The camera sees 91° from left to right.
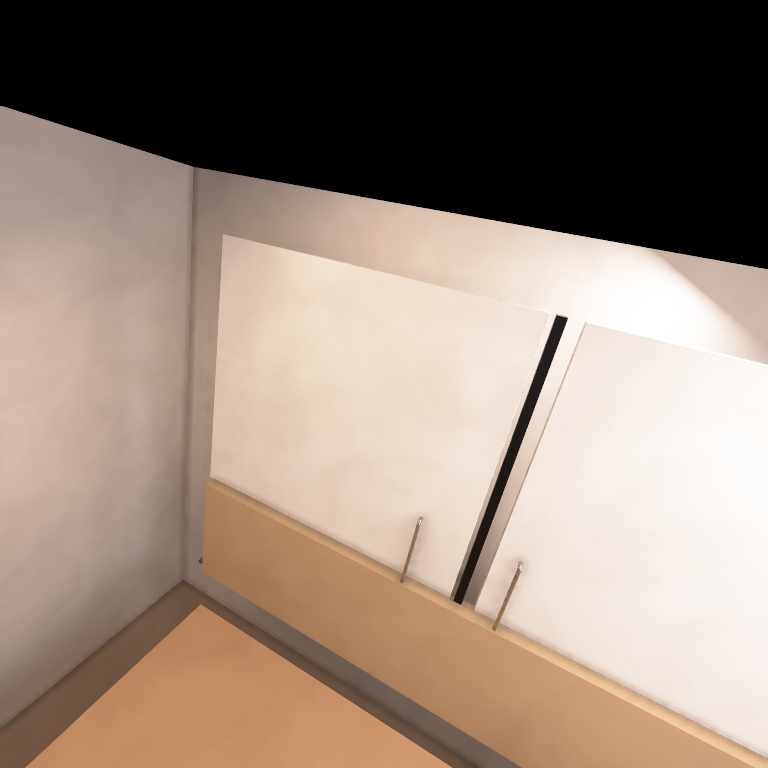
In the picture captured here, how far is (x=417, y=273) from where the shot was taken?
168.9cm

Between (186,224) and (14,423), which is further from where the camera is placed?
(186,224)

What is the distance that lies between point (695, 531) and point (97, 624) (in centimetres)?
320.1

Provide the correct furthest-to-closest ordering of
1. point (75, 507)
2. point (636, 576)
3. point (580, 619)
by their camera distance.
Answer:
point (75, 507) → point (580, 619) → point (636, 576)

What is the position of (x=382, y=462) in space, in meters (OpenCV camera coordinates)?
(-0.006, 0.323, 1.560)

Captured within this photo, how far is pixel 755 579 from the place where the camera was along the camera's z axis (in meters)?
1.14

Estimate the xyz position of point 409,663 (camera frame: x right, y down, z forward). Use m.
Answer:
(0.115, 1.256, 1.701)

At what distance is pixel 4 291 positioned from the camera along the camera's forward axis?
146.9 cm

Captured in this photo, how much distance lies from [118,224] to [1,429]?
1.02 m

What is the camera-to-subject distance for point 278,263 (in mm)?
1519

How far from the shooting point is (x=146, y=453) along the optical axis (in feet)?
7.60

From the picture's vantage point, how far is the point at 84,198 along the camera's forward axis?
1.61 m

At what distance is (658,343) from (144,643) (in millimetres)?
3352

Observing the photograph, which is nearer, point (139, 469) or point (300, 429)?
point (300, 429)

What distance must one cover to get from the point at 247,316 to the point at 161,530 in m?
1.90

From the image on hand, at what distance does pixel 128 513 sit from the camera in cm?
233.4

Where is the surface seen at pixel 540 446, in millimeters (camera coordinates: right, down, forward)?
(535, 214, 1294)

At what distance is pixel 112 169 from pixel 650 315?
2.31m

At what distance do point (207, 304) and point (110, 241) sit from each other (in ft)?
1.80

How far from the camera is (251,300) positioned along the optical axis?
161.6 cm

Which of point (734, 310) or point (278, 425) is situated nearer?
point (734, 310)

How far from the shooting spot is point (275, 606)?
1.97 meters

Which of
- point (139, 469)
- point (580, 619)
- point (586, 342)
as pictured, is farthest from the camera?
point (139, 469)
